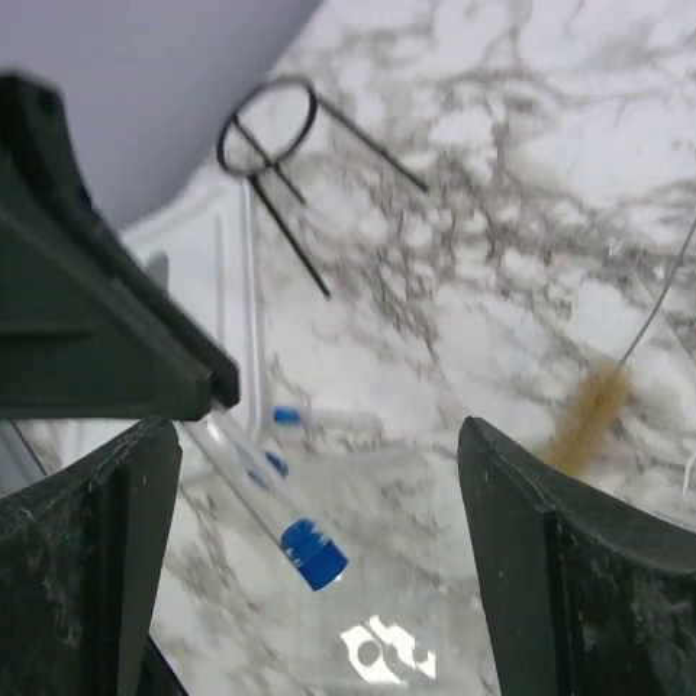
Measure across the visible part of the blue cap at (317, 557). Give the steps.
Actual span ≈ 1.7 cm
Endpoints: (293, 525), (333, 579)
Span in the image = √((333 - 293)² + (579 - 525)²) = 67 px
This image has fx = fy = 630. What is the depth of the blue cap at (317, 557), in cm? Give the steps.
Depth = focal length × actual span / span in the image = 630 × 1.7 / 67 = 16.0 cm
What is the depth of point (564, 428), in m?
0.365
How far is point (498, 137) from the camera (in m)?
0.477
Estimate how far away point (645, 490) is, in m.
0.333
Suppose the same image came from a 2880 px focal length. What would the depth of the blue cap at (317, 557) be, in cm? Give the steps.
Depth = focal length × actual span / span in the image = 2880 × 1.7 / 67 = 73.1 cm
